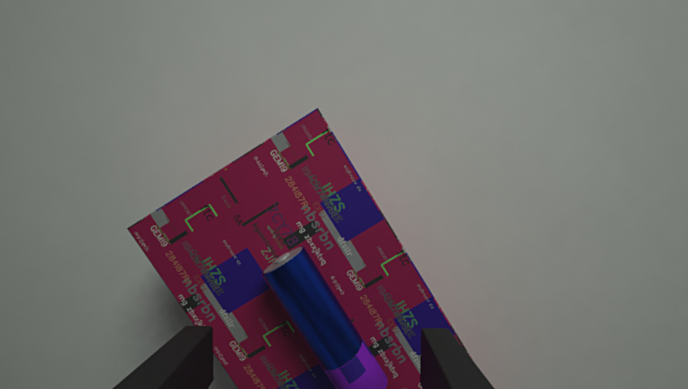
How much distance separates the camera from point (77, 338)? (in cm) Return JSON.
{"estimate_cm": 22.1}

How much extra depth does point (574, 204) have over the battery located at (323, 322)? (in cm) Return JSON.
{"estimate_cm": 8.1}

Quick one: point (459, 171) or the box located at (271, 221), which is farther out from the camera? Return JSON.
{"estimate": "point (459, 171)"}

Estimate the true distance between the battery located at (323, 322) and the box located at (271, 221). (in cm) Return JSON.
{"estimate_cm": 4.9}

What's the distance between point (574, 204) and point (77, 338)? (in cm) Return JSON.
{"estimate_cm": 33.8}

Depth comparison between point (354, 260) and point (680, 284): which is farther? Return JSON.
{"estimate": "point (680, 284)"}

how far away is point (500, 116) from the camera in this shot
(in cm) Return JSON.
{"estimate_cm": 21.0}

Depth of point (477, 19) from the viewer? (in cm) Return JSON.
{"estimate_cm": 20.4}

